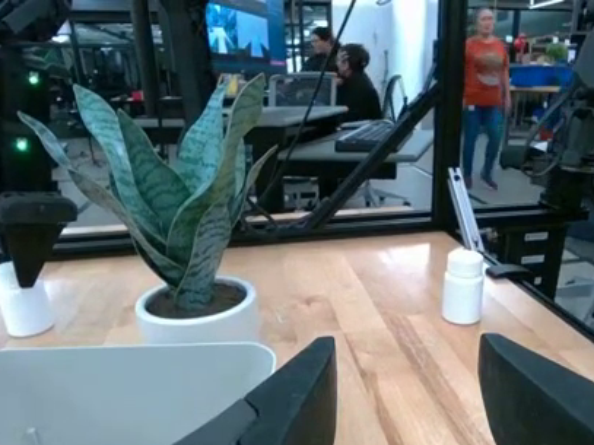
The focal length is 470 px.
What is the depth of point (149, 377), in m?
0.305
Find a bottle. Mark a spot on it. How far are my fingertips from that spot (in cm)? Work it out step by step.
Where the fingertips would meet: pixel (405, 350), depth ≈ 11.0 cm
Bottle: pixel (463, 289), depth ≈ 47.9 cm
Ahead = object depth − fingertip depth = 47.9 − 11.0 = 36.9 cm
Right of the fingertips ≈ 9.3 cm
Down from the fingertips ≈ 0.3 cm
Distance = √(ahead² + right² + down²) = √(36.9² + 9.3² + 0.3²) = 38.1 cm
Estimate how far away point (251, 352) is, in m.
0.299
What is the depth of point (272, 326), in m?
0.490
